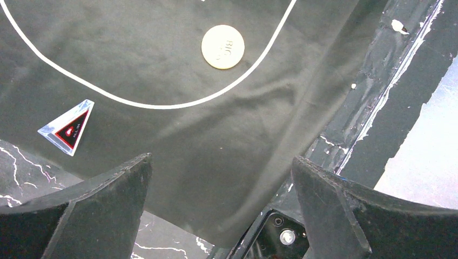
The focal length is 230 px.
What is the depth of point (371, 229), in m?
0.069
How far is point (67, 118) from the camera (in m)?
0.247
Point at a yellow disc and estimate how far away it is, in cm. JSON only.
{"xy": [223, 44], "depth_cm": 27.7}
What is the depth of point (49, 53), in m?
0.272
